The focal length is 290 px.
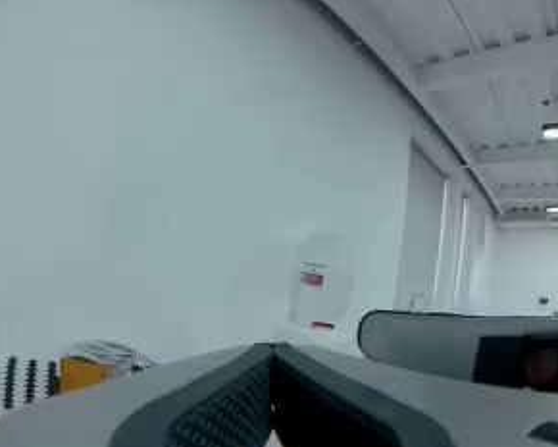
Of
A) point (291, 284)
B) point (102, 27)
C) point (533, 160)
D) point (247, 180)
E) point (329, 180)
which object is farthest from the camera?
point (533, 160)

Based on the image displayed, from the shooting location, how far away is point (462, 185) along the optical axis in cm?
377.0

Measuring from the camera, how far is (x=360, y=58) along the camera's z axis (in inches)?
75.81

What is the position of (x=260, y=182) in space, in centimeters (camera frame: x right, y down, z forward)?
(-8.6, -19.5, 135.6)

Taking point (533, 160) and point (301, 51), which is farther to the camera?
point (533, 160)

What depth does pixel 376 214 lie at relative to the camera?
2029 mm

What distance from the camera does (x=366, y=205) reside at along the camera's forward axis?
1.941 metres

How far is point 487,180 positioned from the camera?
3.898 meters

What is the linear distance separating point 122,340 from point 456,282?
4088 mm

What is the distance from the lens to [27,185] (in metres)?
0.749

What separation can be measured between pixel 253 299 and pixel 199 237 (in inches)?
15.95

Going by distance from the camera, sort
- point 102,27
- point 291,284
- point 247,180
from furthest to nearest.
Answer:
point 291,284 > point 247,180 > point 102,27

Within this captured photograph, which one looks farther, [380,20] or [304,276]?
[380,20]

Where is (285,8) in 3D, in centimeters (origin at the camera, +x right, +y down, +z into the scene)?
(4.7, -124.6, 143.7)

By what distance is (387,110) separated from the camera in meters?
2.152

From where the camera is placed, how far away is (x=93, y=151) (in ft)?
2.888

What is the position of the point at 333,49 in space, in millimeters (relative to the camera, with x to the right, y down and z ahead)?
(372, -1151, 1719)

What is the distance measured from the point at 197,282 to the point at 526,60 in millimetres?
2545

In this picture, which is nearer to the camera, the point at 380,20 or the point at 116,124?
the point at 116,124

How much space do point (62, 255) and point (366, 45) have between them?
2335 millimetres

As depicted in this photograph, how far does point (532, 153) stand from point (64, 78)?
434.2cm

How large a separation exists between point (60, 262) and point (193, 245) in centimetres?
49.5

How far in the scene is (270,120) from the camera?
4.543 ft
